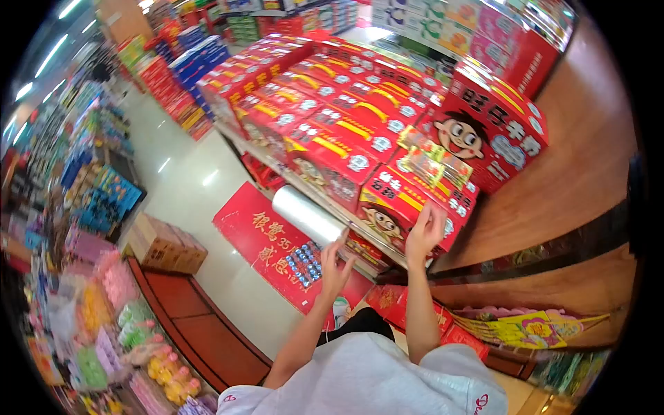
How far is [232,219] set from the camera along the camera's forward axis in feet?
5.454

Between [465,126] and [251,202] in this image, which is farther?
[251,202]

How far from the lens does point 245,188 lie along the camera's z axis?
1.698 m

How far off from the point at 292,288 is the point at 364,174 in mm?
1151

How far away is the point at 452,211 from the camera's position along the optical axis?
1.570ft

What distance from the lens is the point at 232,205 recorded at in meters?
1.726

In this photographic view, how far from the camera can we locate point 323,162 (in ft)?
1.847

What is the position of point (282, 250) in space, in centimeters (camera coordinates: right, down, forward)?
(-26.9, 32.5, 153.2)

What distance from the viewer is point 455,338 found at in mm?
602

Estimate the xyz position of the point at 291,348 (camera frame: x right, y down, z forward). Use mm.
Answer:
(-63, 320, 398)

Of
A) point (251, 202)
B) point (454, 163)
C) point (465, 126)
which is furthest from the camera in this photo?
point (251, 202)

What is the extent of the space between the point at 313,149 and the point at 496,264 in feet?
2.007

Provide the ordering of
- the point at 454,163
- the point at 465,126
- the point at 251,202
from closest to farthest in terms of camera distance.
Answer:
the point at 465,126 → the point at 454,163 → the point at 251,202

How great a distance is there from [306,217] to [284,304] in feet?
2.300

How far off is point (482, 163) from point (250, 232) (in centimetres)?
155.2

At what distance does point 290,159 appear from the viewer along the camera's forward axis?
2.338 feet

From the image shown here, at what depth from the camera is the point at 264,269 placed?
1513 millimetres

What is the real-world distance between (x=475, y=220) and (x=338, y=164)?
462 millimetres

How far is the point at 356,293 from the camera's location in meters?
1.357

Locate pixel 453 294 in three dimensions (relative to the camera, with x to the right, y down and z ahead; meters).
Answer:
(0.425, 0.283, 0.538)

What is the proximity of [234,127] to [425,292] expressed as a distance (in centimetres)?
92.0
